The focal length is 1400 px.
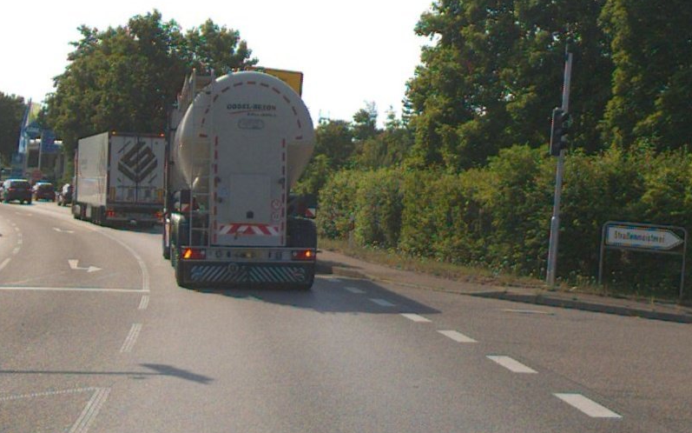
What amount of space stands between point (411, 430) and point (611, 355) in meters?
6.58

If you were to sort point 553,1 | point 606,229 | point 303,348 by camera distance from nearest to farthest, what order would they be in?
point 303,348
point 606,229
point 553,1

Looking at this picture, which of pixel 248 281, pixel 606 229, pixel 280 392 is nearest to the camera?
pixel 280 392

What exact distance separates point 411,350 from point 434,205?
1862 cm

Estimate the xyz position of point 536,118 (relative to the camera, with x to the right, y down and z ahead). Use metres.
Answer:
(4.86, -2.39, 35.77)

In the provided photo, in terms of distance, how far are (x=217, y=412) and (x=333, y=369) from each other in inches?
118

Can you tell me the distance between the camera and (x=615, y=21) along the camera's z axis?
31.7 m

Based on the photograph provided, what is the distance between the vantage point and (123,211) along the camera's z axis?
6085 centimetres

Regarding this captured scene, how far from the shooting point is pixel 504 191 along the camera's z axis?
30.6m

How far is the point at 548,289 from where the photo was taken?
84.9 ft

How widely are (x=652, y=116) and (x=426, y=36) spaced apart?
11.4 metres

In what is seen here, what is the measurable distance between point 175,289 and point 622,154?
12.2 m

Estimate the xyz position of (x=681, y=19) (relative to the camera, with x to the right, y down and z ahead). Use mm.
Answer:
(7383, -4124, 30799)

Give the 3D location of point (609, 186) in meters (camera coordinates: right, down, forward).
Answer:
(5.29, -0.57, 28.15)

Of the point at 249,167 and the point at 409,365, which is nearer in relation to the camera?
the point at 409,365

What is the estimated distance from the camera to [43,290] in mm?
23186

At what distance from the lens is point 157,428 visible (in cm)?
981

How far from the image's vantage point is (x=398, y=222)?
38029 mm

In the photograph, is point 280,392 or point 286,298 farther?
point 286,298

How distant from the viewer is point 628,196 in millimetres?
27940

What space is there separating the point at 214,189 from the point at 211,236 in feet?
2.60

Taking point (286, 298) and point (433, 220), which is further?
point (433, 220)

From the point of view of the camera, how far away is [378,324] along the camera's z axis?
18.6 m
